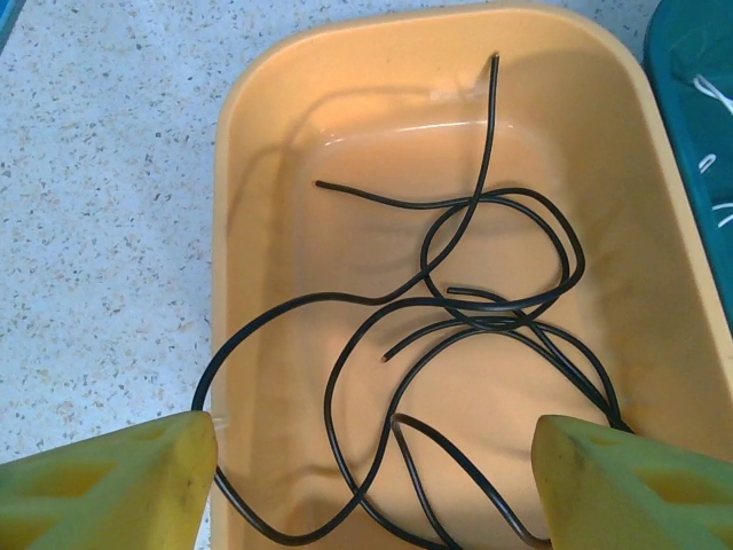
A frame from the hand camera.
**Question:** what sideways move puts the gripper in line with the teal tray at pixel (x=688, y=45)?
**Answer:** 143 mm to the right

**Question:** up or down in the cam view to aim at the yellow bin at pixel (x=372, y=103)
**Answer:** Up

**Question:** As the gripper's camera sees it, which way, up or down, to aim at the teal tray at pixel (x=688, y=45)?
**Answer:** Up

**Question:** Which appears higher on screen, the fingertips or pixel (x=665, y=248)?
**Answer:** Pixel (x=665, y=248)

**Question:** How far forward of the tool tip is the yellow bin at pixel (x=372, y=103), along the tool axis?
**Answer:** 161 mm

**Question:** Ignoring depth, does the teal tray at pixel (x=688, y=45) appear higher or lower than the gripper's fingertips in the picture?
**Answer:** Higher

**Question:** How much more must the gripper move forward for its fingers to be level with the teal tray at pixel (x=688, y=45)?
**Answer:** 163 mm

